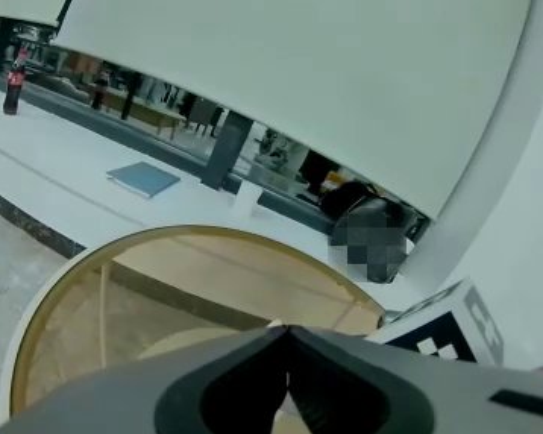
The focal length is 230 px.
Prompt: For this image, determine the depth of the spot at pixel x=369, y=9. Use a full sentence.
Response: In camera coordinates, the spot at pixel x=369, y=9 has a depth of 56.5 cm.

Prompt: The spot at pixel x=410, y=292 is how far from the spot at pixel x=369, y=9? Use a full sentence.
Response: The direct distance between the spot at pixel x=369, y=9 and the spot at pixel x=410, y=292 works out to 105.4 cm.

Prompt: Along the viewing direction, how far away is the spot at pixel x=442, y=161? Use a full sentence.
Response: The spot at pixel x=442, y=161 has a depth from the camera of 76.1 cm.

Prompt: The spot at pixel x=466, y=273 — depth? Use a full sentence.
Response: The spot at pixel x=466, y=273 appears at a camera distance of 72.3 cm.

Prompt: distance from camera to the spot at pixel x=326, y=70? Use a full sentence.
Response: In camera coordinates, the spot at pixel x=326, y=70 has a depth of 65.1 cm.

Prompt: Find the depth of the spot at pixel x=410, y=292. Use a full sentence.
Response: Looking through the camera, the spot at pixel x=410, y=292 is about 80.5 cm away.

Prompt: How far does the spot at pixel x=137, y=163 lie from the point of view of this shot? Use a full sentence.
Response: The spot at pixel x=137, y=163 sits 72.2 cm from the camera.

